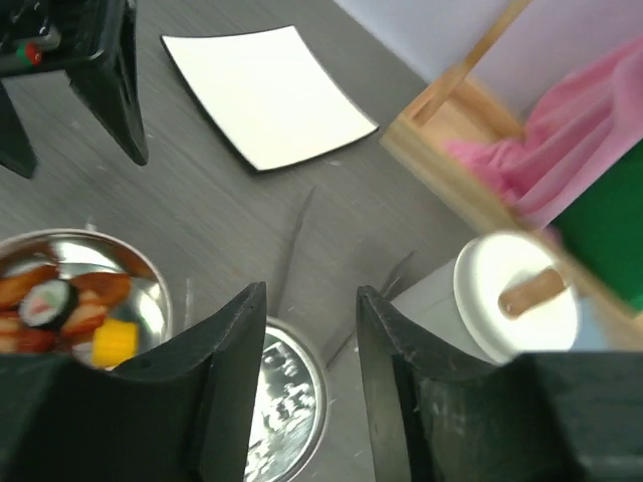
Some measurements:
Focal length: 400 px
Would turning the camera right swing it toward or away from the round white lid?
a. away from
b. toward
b. toward

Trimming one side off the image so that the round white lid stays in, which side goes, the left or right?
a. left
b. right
a. left

